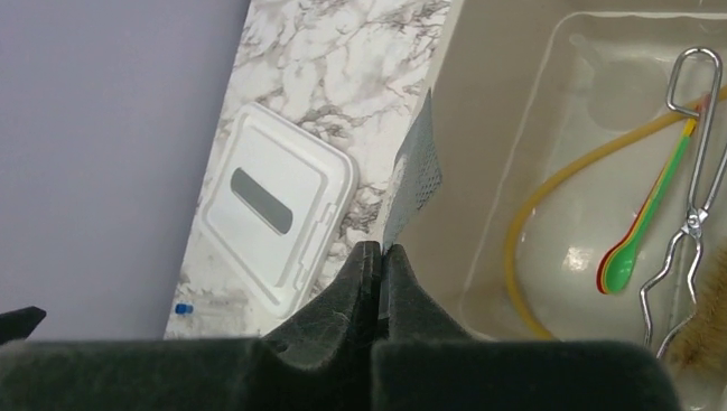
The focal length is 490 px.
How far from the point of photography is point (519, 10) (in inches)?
12.83

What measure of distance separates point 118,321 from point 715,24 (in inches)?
33.94

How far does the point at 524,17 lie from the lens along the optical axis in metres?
0.33

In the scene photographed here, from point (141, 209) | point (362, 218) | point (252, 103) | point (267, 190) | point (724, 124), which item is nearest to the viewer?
point (724, 124)

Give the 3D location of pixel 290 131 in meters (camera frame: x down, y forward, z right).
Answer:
(-0.097, 0.641, -0.094)

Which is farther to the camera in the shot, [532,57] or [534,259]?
[534,259]

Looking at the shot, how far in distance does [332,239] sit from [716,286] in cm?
37.4

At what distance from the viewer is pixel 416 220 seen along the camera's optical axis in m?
0.32

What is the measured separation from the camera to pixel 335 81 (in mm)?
613

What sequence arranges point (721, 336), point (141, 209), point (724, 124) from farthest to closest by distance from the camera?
1. point (141, 209)
2. point (724, 124)
3. point (721, 336)

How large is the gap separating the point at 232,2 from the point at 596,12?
68.4 cm

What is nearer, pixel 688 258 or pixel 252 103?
pixel 688 258

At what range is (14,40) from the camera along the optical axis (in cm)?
66.6

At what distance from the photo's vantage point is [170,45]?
0.80 meters

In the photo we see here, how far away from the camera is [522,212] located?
38.5 centimetres

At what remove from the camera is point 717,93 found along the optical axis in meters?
0.30

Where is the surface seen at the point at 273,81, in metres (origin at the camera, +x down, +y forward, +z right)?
(-0.182, 0.716, -0.129)

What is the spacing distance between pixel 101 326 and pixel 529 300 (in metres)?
0.69

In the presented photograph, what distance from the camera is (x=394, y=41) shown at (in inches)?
21.57

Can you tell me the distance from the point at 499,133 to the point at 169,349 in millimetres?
344

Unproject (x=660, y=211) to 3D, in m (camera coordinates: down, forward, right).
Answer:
(0.004, 0.321, 0.206)

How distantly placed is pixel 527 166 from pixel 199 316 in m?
0.55
